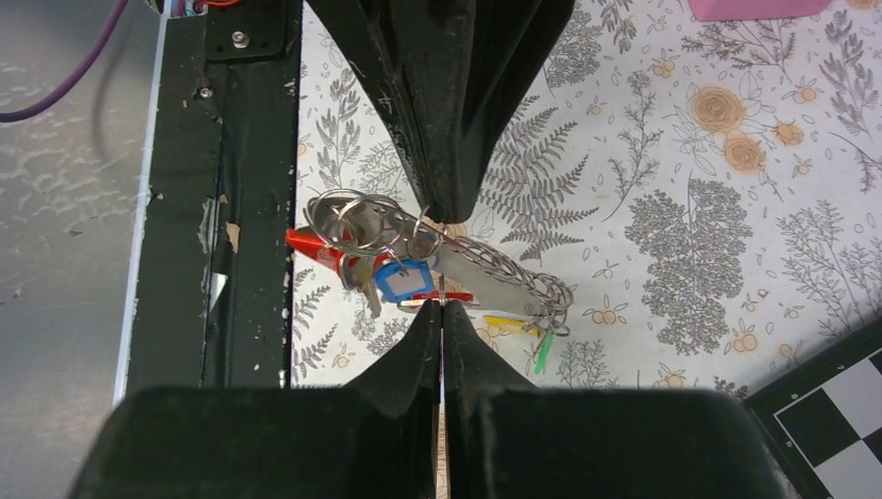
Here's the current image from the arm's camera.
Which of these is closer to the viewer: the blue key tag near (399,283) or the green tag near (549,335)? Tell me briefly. Should be the blue key tag.
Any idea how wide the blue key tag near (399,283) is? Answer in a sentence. It's about 1.9 cm across.
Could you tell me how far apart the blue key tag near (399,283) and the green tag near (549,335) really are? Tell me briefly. Straight line: 18.5 cm.
